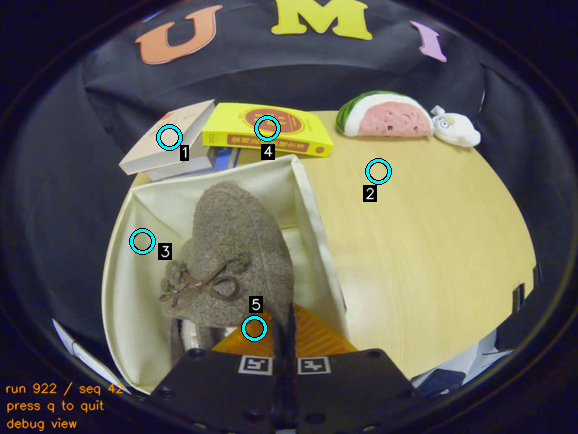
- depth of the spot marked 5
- about 10.1 cm
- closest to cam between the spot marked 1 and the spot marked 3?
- the spot marked 3
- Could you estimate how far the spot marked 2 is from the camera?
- about 37.2 cm
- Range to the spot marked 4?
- about 34.7 cm
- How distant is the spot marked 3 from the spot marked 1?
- about 27.9 cm
